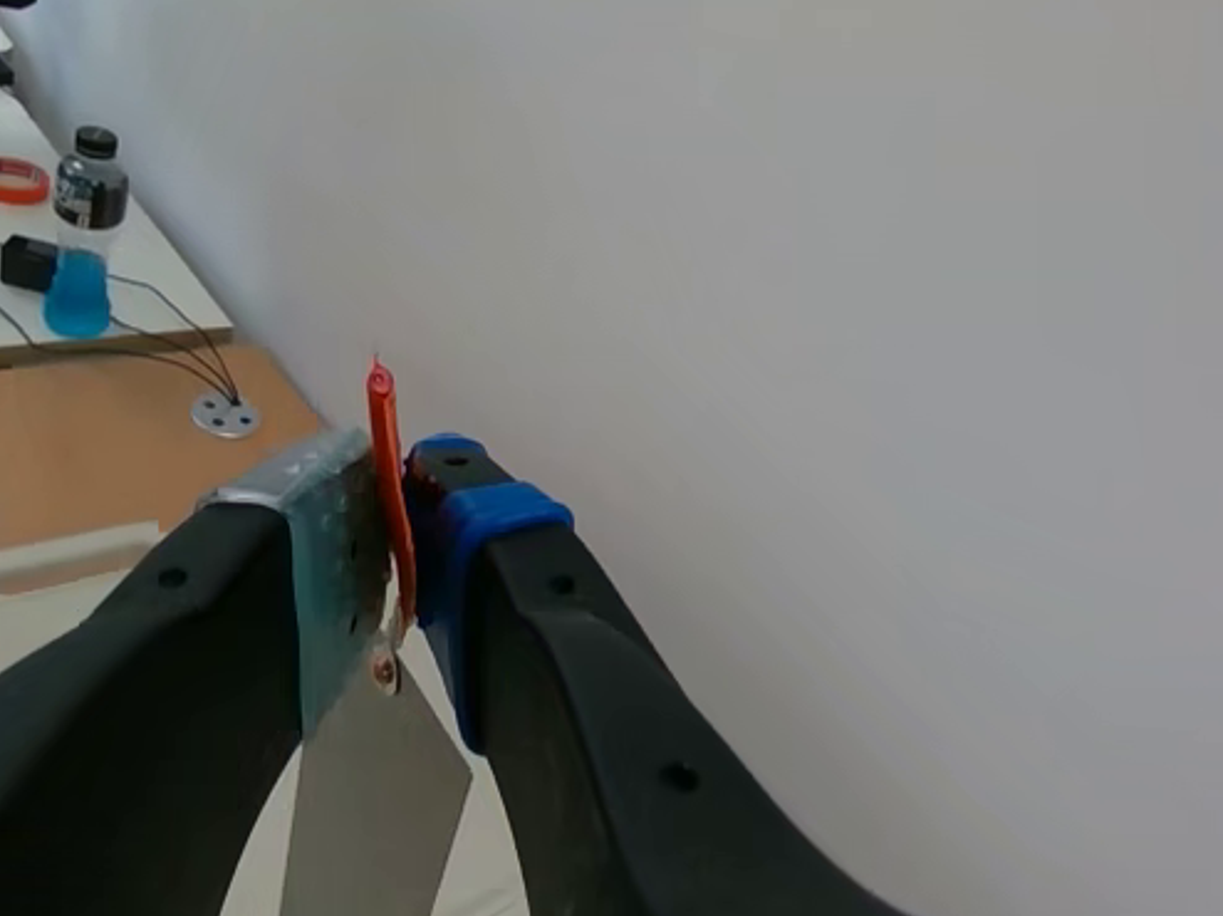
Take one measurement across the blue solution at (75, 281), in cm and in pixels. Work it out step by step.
Actual size: about 9.3 cm
Endpoints: (75, 251), (75, 337)
Apparent size = 337 - 251 = 86 px
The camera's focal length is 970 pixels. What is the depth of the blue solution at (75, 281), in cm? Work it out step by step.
Distance from the camera = focal length * actual size / apparent size = 970 * 9.3 / 86 = 104.9 cm
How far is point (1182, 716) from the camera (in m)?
0.52
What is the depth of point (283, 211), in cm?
107.4
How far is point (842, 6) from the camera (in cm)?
58.7
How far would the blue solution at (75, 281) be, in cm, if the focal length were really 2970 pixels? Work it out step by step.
Distance from the camera = focal length * actual size / apparent size = 2970 * 9.3 / 86 = 321.2 cm
